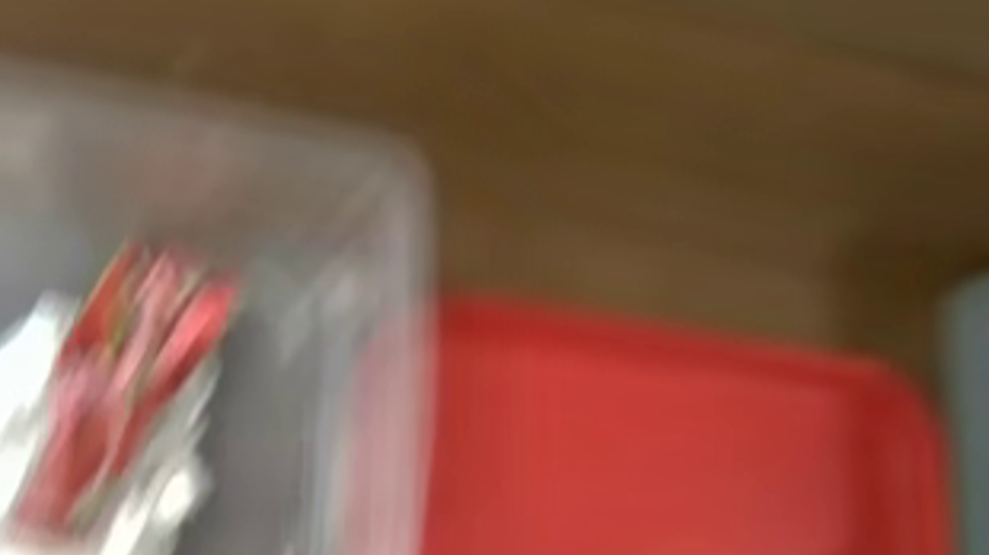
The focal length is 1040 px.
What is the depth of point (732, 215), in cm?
52.5
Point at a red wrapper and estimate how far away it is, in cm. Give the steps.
Position in the image: (164, 304)
Edge pixels: (55, 360), (152, 422)
Size in pixels = √((152 - 55)² + (422 - 360)²) = 115 px
Physical size ≈ 4.2 cm
Distance from the camera = focal length · physical size / size in pixels = 1040 · 4.2 / 115 = 38.0 cm
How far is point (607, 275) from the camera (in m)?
0.497
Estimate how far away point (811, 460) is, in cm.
50.0
